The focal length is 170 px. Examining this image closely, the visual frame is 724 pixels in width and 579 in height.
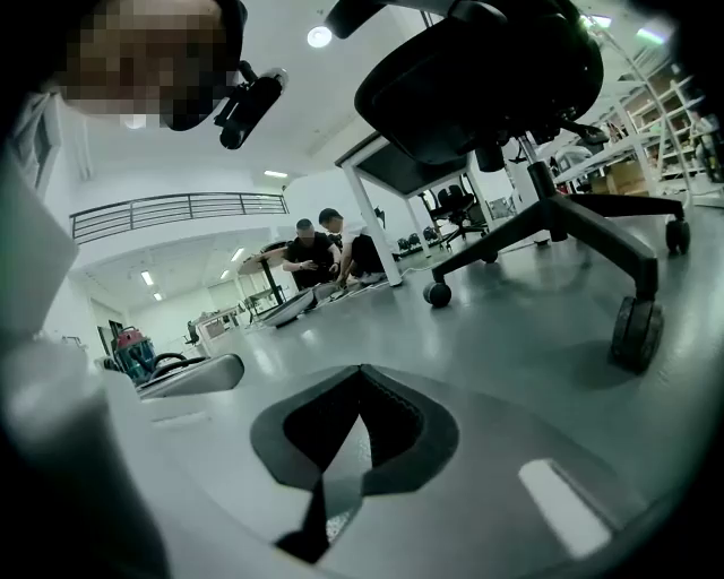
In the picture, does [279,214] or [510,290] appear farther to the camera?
[279,214]

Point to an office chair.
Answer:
(510, 68)

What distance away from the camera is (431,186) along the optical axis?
1565mm

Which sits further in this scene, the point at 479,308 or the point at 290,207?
the point at 290,207

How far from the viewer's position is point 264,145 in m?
4.719

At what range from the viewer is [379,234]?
2.780 ft

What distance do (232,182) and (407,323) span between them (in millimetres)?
6686

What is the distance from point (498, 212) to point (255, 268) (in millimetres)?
6375

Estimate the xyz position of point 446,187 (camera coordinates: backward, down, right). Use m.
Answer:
(-1.901, -1.255, 1.074)

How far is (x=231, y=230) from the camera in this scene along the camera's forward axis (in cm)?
361.6

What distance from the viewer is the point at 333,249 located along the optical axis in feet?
5.816

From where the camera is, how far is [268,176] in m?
5.998

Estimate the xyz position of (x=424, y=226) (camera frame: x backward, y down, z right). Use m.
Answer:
(-3.470, -1.247, 1.337)

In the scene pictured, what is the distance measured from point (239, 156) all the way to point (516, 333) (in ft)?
24.499

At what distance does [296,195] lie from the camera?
4771 millimetres

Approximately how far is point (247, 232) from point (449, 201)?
16.007 feet

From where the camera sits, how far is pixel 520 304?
241mm

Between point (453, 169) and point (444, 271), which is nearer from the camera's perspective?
point (444, 271)
